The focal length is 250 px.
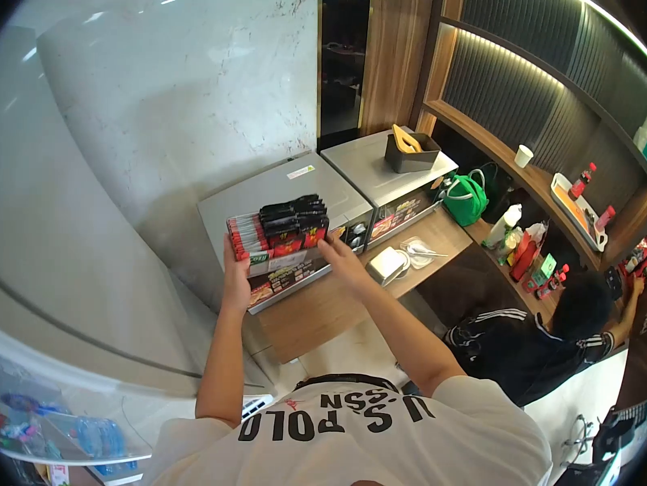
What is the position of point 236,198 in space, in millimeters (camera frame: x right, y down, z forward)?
(-769, -395, 2083)

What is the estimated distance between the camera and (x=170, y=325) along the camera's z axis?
52.0 centimetres

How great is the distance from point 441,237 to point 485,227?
334 mm

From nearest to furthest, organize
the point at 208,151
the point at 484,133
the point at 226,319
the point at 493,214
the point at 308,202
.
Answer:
the point at 226,319
the point at 308,202
the point at 208,151
the point at 484,133
the point at 493,214

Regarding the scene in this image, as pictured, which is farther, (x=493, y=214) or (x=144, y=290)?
(x=493, y=214)

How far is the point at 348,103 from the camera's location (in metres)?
1.709

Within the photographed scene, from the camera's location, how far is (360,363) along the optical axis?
159.0cm

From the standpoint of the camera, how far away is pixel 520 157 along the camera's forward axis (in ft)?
2.296

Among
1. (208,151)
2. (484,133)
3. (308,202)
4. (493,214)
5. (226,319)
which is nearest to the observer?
(226,319)

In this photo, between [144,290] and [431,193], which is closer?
[144,290]

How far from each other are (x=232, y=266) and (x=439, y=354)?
1.360 feet

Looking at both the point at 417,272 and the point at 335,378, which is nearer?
the point at 335,378

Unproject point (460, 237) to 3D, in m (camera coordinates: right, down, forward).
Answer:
(0.660, -0.028, 1.066)

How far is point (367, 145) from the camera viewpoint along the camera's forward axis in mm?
991

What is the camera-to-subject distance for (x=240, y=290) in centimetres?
43.0

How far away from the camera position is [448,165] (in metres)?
0.883

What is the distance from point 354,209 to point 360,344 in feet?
3.443

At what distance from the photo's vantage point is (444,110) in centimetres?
92.6

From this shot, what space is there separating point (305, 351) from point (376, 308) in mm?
452

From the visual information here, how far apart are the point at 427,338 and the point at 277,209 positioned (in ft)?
1.254

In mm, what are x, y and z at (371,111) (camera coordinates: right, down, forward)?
(206, -557, 935)

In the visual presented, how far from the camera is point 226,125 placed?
2.224 feet

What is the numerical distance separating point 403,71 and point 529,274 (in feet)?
3.646
